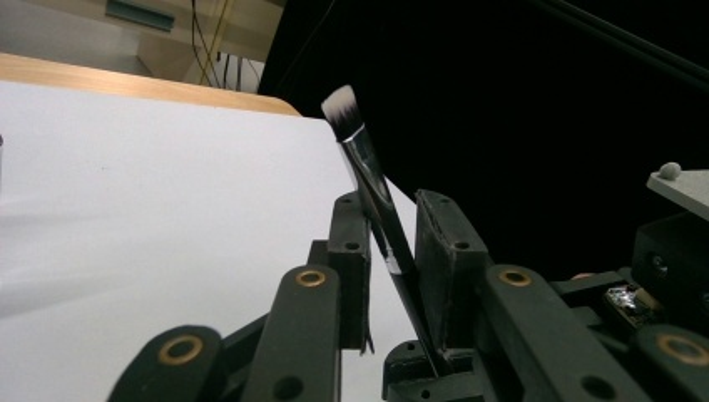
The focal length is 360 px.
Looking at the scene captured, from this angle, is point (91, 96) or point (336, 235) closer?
point (336, 235)

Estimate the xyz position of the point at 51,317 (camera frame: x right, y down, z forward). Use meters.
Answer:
(-0.151, 0.058, 0.179)

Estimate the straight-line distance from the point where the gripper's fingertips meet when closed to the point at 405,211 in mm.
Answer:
366

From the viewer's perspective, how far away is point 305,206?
37.0cm

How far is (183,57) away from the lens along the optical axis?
159.2cm

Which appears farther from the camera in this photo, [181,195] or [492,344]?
[181,195]

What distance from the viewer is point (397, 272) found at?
3.71 inches

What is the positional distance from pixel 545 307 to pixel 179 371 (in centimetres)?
5.8

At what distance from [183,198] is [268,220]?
7.2 centimetres

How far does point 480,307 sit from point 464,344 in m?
0.012

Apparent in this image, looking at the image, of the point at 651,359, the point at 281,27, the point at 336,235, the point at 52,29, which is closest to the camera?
the point at 651,359

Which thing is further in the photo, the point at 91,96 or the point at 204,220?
the point at 91,96

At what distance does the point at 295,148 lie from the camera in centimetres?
46.4

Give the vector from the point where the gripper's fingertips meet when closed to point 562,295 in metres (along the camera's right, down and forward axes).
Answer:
(0.080, 0.034, 0.043)

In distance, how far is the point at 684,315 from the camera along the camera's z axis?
0.132 metres

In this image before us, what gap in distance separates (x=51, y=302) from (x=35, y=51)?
5.943ft

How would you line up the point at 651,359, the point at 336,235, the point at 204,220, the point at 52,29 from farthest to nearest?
the point at 52,29 > the point at 204,220 > the point at 336,235 > the point at 651,359

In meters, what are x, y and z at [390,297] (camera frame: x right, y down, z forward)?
(0.031, 0.086, 0.322)

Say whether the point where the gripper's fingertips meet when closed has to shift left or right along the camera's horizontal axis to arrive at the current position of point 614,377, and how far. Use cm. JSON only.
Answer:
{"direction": "right", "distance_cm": 2.5}

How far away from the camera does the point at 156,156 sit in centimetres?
31.5

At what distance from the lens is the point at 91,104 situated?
12.92 inches

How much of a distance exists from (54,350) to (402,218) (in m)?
0.350

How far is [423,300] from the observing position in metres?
0.092

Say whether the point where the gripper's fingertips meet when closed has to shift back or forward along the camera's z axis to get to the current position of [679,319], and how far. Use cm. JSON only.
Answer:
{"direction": "forward", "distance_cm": 2.1}

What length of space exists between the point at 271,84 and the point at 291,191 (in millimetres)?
1219

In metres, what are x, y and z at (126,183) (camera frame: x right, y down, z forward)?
(-0.174, -0.013, 0.274)

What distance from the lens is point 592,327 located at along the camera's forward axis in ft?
0.476
